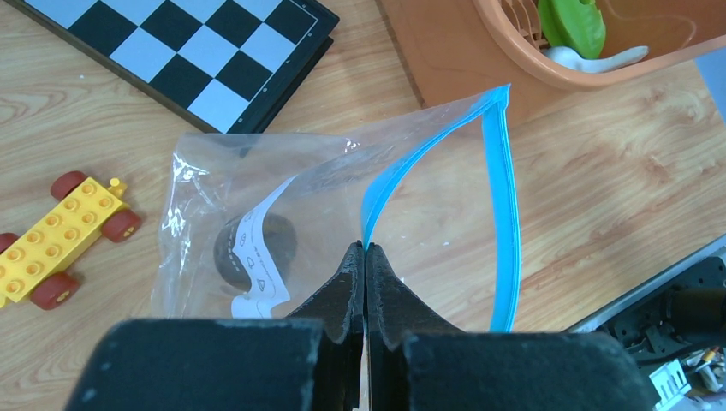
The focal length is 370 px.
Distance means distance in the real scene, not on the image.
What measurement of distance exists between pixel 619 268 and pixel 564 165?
13.7cm

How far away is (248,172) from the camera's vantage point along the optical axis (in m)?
0.335

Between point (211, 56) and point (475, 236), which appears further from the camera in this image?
point (475, 236)

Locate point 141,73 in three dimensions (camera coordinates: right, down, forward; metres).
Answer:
(-0.184, -0.110, 0.296)

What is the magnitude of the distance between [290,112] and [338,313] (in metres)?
0.310

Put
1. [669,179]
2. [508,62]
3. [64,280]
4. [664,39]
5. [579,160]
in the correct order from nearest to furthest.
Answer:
[508,62] → [64,280] → [664,39] → [579,160] → [669,179]

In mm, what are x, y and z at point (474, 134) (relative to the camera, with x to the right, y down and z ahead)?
(117, -83, 411)

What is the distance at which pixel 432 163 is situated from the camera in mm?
392

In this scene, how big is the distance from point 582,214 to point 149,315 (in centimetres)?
45.8

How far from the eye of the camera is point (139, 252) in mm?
307

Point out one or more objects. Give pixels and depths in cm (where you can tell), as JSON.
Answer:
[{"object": "light-blue zipper", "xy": [508, 213]}, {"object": "yellow toy car", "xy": [65, 235], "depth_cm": 27.0}, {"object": "white label", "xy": [257, 257]}]

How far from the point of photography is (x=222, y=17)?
32.0 centimetres

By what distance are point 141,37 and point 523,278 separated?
0.425 meters

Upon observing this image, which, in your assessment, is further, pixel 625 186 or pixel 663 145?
pixel 663 145

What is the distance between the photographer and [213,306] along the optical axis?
0.309 m

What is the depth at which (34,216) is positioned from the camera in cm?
29.2

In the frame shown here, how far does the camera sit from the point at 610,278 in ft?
1.401

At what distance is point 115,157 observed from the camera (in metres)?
0.314
